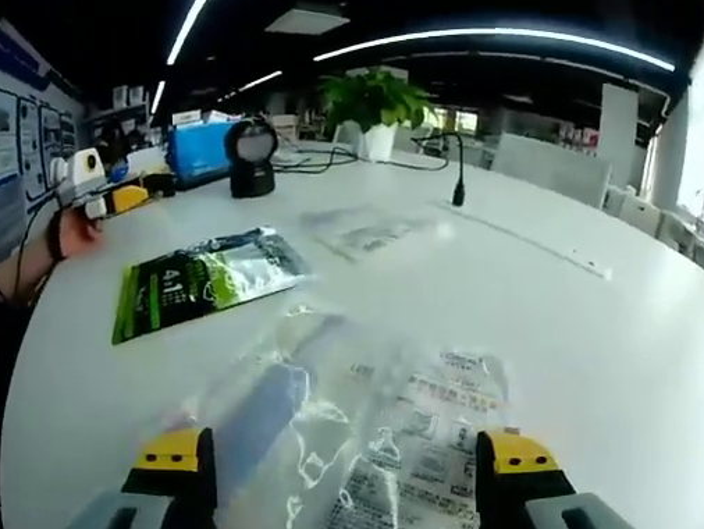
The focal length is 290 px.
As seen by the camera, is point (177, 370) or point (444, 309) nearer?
point (177, 370)

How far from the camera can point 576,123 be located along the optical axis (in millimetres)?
3648

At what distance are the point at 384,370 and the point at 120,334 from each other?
0.189 meters

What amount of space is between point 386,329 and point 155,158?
30.60 inches

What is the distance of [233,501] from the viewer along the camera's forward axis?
0.265 ft

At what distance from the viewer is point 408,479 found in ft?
0.307

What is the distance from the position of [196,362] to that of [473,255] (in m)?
0.265

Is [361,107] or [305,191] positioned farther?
[361,107]

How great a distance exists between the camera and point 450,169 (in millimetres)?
826

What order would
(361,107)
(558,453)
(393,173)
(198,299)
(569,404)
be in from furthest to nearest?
1. (361,107)
2. (393,173)
3. (198,299)
4. (569,404)
5. (558,453)

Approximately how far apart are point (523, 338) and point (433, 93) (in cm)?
603.3

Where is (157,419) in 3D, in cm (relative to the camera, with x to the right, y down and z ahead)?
(-10.0, 7.5, 11.0)

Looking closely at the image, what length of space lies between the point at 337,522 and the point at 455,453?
0.193ft

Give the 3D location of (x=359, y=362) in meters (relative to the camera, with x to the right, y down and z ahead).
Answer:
(0.004, 0.054, 0.156)

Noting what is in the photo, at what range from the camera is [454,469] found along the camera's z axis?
0.314ft

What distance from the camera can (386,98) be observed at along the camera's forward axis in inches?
29.56

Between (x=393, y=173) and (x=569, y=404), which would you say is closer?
(x=569, y=404)

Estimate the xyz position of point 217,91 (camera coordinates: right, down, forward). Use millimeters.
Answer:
(-2813, -3736, 4991)

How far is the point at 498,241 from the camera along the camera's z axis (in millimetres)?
325

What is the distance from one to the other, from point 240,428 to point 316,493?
1.89 inches

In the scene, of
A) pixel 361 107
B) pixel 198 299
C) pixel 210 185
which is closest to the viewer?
pixel 198 299

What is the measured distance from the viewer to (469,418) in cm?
12.0

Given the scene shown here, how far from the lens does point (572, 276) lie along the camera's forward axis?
258 mm
